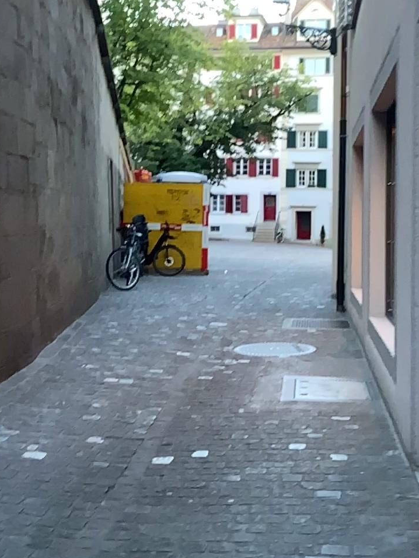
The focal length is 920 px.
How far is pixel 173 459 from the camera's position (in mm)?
4534

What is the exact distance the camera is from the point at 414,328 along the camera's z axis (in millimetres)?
4521

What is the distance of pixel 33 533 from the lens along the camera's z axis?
3.59 meters

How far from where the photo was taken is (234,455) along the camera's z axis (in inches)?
180
